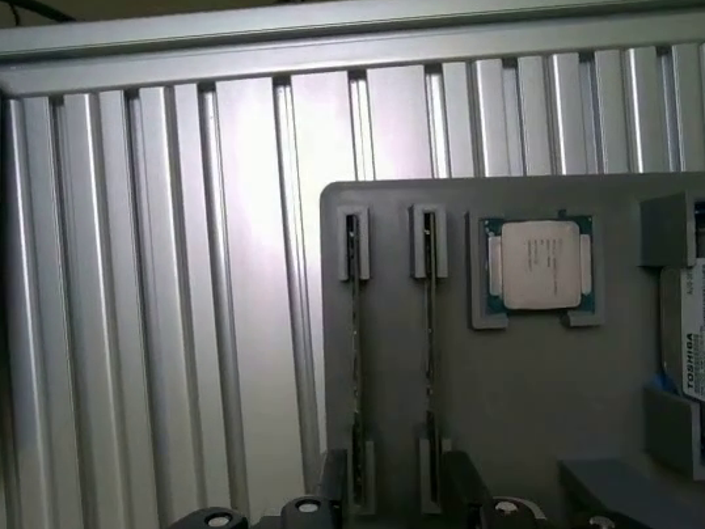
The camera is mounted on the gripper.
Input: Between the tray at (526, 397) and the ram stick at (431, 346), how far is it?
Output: 2.2 inches
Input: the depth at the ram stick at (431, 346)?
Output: 9.9 inches
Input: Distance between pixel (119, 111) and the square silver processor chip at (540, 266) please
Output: 9.1 inches
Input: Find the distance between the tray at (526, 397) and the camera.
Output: 10.1 inches
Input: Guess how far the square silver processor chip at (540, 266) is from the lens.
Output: 9.6 inches
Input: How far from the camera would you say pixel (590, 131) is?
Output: 10.7 inches
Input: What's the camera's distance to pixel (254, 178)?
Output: 10.7 inches
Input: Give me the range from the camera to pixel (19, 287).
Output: 10.7 inches
